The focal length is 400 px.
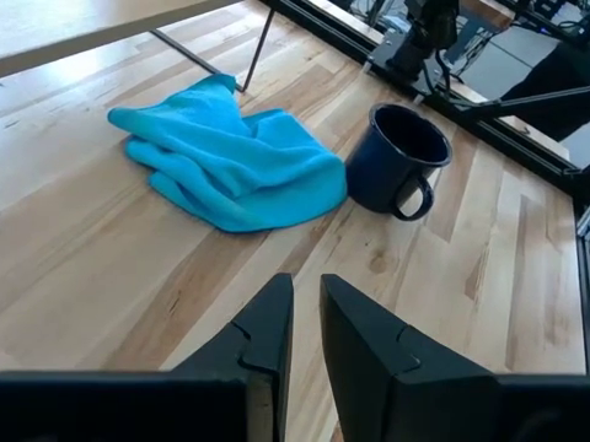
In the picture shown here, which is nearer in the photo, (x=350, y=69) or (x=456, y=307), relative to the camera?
(x=456, y=307)

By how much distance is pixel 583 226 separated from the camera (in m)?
0.62

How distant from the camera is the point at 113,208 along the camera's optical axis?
34.3cm

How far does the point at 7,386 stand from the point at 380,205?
0.45m

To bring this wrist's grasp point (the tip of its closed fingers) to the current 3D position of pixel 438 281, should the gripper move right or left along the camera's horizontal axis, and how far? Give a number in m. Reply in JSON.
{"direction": "right", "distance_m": 0.150}

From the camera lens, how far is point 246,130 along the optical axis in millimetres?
445

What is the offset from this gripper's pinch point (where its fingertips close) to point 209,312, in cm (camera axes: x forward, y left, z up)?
(20.7, 7.4, -5.4)

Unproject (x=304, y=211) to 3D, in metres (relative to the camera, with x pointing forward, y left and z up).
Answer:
(0.419, -0.009, 0.010)

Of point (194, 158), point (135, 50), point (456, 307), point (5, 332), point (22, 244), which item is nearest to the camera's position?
point (5, 332)

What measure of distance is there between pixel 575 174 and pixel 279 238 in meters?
0.57

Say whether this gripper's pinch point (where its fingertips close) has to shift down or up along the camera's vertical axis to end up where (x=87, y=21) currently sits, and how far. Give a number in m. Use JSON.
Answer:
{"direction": "up", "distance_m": 0.147}

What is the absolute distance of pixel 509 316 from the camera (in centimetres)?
44.8

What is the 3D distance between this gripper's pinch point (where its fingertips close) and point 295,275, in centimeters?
26.4

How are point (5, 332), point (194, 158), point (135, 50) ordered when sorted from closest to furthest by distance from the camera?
point (5, 332) → point (194, 158) → point (135, 50)

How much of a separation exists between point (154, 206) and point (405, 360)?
33.3 centimetres

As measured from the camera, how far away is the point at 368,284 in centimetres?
40.0

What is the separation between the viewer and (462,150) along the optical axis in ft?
2.15

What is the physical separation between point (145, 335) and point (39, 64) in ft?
0.62

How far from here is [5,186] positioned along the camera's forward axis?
31.7cm

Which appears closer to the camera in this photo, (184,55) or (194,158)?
(194,158)

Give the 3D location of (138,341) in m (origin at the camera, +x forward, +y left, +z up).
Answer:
(0.282, 0.114, -0.088)

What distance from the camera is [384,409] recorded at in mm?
62

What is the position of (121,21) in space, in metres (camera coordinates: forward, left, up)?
(0.259, 0.116, 0.133)

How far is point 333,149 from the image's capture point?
0.52m

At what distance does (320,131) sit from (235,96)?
4.76 inches

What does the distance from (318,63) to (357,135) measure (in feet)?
0.59

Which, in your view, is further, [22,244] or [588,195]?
[588,195]
